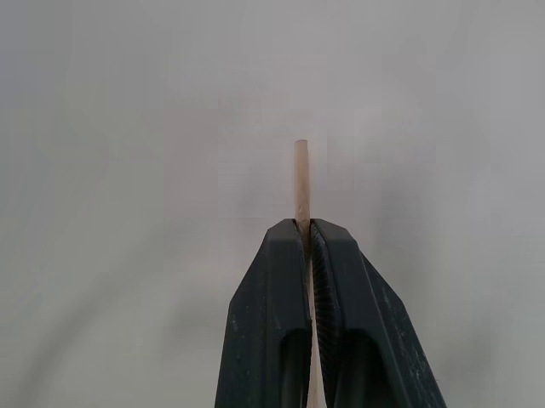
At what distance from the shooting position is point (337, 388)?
0.216 ft

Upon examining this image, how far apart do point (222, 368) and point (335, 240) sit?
0.037 meters

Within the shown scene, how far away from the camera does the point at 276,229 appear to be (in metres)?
0.085

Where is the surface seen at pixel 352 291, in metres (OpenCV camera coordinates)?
(0.015, 0.017, 0.066)

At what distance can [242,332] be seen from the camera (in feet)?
0.201

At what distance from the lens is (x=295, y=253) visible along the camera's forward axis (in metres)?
0.074

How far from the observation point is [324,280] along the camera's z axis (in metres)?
0.073

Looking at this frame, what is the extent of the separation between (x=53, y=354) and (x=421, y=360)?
0.117 m

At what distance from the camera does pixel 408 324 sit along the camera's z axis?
6.4cm

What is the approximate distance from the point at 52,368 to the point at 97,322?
20 millimetres

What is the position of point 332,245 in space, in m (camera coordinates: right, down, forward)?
(0.013, 0.009, 0.077)

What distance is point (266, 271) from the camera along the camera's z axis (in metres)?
0.070

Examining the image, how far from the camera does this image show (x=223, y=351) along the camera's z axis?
6.0cm

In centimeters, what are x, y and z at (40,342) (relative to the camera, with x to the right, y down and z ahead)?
(-7.9, 4.7, 11.4)

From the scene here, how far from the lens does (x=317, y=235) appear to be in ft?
0.279

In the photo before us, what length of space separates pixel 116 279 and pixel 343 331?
92 millimetres
